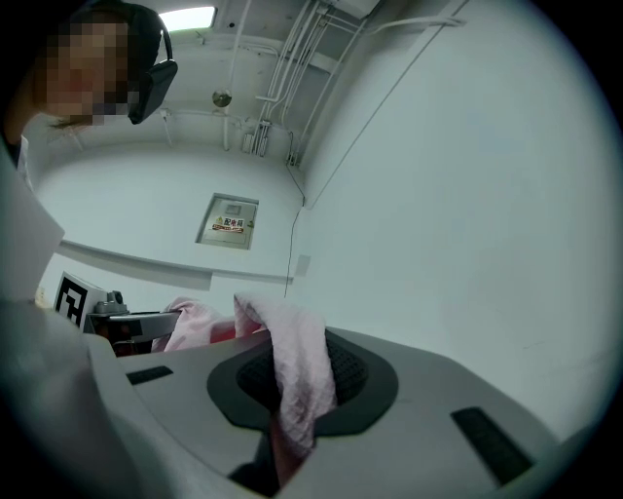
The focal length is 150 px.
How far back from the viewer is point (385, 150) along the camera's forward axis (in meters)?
0.526

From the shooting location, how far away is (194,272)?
1.018m

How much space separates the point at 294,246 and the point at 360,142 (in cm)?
91.7

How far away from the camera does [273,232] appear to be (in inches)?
50.18

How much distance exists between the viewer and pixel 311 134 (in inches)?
54.32

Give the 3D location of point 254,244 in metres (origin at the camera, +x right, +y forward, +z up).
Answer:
(-0.476, 1.172, 0.082)

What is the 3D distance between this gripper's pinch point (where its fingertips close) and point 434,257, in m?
0.414

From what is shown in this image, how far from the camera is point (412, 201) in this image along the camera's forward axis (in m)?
0.416

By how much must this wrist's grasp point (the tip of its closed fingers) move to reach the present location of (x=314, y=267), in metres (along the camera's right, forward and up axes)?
(0.028, 0.973, -0.047)

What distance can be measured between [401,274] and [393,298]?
86mm

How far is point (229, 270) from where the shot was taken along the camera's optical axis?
1019mm

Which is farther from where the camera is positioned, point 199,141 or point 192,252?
point 199,141

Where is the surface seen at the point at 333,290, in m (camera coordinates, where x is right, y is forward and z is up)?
(0.119, 0.803, -0.206)

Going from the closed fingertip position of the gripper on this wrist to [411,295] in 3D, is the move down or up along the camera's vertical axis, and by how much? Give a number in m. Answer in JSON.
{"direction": "down", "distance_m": 0.073}

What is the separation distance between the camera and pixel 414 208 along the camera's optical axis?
40.9cm

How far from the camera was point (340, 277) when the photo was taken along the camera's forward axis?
0.763 m

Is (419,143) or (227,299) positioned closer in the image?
(419,143)

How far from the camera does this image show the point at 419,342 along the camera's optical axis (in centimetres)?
32.7

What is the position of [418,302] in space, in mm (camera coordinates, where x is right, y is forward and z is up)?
(307, 362, -141)

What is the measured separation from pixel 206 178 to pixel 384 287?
1729 millimetres

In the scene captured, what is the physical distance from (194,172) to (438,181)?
1.900 meters

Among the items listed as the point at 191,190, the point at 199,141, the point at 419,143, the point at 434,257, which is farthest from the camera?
the point at 199,141

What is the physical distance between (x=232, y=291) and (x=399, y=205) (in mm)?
1161

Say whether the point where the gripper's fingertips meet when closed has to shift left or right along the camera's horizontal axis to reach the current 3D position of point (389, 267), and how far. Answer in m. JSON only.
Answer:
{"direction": "right", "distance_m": 0.280}

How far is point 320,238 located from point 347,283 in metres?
0.447

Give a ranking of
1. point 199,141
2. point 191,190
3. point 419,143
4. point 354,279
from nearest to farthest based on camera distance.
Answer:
point 419,143 → point 354,279 → point 191,190 → point 199,141

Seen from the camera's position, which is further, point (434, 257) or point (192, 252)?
point (192, 252)
